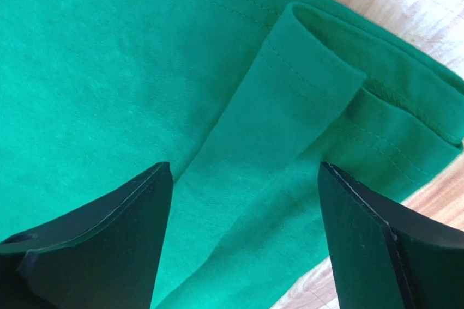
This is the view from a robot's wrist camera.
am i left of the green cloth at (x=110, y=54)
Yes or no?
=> No
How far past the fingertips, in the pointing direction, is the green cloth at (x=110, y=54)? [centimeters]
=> 4.5
